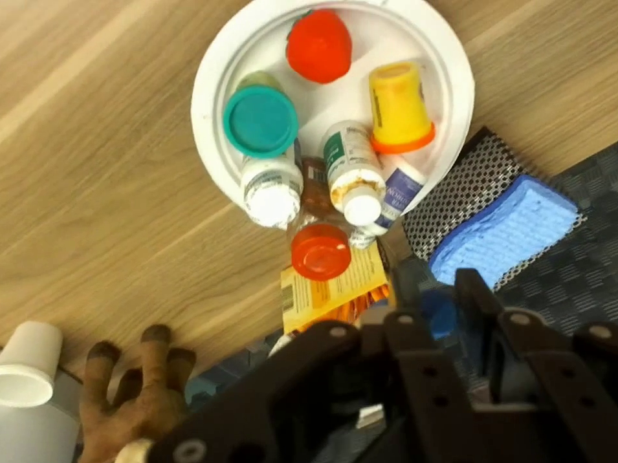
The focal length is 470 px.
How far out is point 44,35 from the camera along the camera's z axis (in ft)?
1.118

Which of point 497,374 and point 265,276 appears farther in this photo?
point 265,276

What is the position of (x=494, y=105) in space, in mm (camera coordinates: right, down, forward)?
(158, -107, 392)

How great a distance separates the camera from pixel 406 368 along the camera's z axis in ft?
0.319

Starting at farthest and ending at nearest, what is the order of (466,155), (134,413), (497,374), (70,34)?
1. (134,413)
2. (466,155)
3. (70,34)
4. (497,374)

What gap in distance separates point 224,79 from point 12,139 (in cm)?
17.6

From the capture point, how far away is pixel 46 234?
45.1 centimetres

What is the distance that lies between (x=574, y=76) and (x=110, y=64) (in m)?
0.362

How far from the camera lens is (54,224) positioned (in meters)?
0.444

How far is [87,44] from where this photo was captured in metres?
0.346

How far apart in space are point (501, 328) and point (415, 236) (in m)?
0.303

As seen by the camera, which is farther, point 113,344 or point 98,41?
point 113,344

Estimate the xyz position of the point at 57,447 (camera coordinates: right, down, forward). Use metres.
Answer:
(-0.266, 0.230, 0.530)

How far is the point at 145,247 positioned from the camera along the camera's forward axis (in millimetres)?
469

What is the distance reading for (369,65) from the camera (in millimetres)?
362

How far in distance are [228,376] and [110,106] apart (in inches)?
22.50

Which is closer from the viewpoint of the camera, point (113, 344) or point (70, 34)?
point (70, 34)

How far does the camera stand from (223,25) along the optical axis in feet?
1.117

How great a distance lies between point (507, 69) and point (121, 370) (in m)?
0.530

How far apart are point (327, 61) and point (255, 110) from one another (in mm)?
58

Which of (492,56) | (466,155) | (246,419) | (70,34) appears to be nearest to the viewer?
(246,419)

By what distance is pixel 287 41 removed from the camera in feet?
1.065

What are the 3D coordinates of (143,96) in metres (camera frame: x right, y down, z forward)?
(-0.123, -0.102, 0.372)
